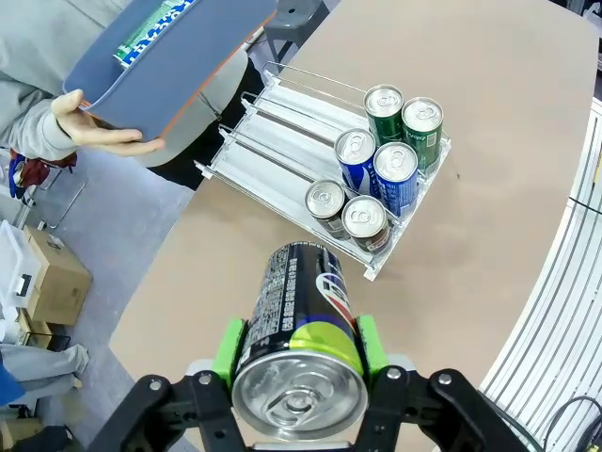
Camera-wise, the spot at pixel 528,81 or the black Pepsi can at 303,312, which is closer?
The black Pepsi can at 303,312

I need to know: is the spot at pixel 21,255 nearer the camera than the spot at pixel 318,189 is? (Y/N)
N

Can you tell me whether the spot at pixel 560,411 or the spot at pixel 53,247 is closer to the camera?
The spot at pixel 560,411

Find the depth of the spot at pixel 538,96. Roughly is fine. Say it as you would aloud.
Forty-eight centimetres

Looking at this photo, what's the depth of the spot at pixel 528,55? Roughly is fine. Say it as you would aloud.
Fifty centimetres

